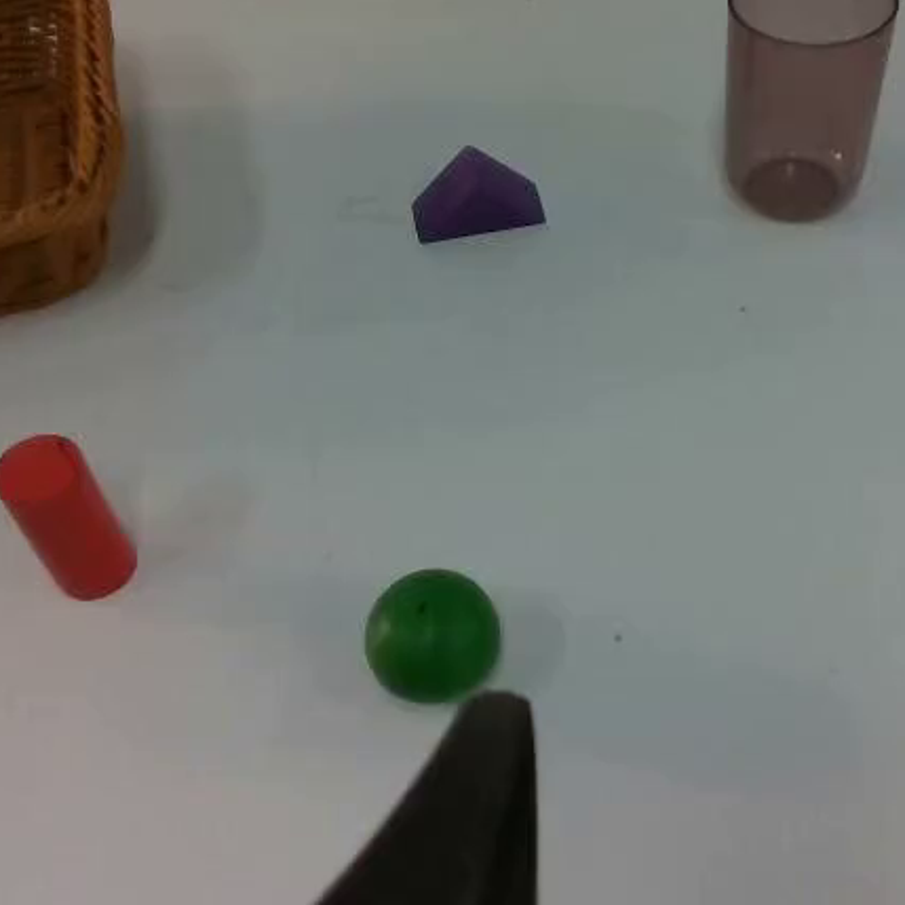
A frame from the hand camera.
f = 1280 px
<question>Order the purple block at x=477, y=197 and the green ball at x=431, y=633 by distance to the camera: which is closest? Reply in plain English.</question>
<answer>Looking at the purple block at x=477, y=197 and the green ball at x=431, y=633, the camera sits closer to the green ball.</answer>
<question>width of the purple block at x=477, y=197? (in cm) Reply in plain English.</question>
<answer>To fit around the purple block at x=477, y=197, the fingers should spread 5.4 cm.</answer>
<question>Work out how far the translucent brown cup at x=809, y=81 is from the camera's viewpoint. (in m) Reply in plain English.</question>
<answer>Seen from the camera, the translucent brown cup at x=809, y=81 lies at a depth of 0.515 m.</answer>
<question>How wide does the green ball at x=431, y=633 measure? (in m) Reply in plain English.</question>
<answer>A gripper closing on the green ball at x=431, y=633 needs an opening of about 0.044 m.</answer>
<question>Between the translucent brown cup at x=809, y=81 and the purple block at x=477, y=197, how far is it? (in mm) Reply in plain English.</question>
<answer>The direct distance between the purple block at x=477, y=197 and the translucent brown cup at x=809, y=81 works out to 152 mm.</answer>
